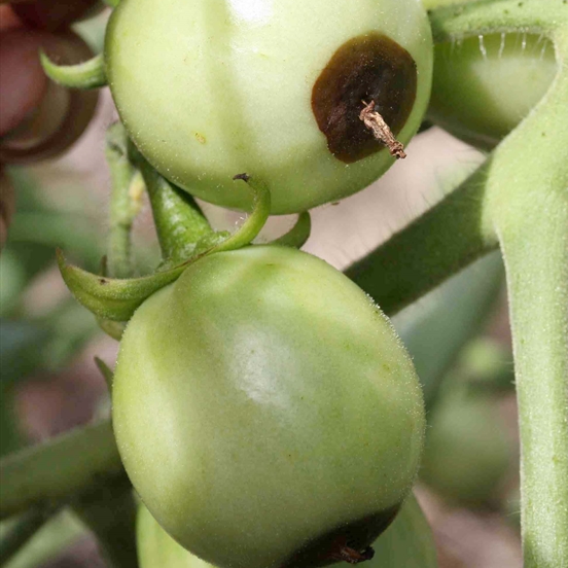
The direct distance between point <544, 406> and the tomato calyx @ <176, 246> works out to 43 mm.
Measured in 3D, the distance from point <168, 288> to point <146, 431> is 15 mm.
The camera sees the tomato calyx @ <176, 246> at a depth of 209 mm.
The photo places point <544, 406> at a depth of 202 mm.
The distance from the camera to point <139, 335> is 196 mm.
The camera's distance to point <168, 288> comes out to 199 mm.
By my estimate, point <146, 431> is 191 mm from the camera.
